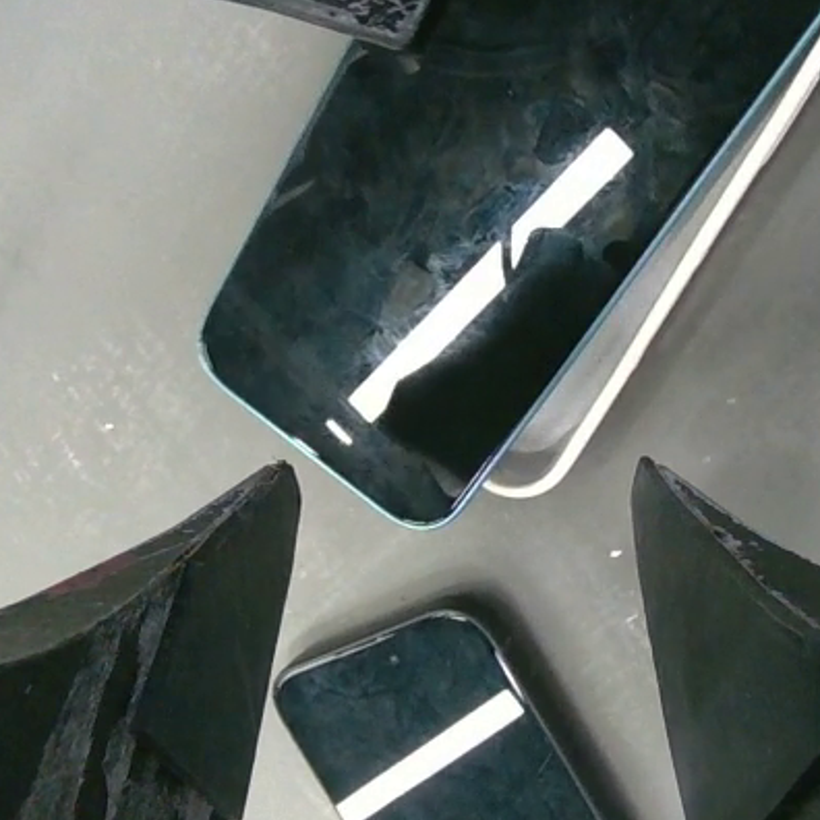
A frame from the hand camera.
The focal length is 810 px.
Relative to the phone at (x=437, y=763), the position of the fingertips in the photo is higher.
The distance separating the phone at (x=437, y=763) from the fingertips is 9.3 centimeters.
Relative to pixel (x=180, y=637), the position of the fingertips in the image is higher.
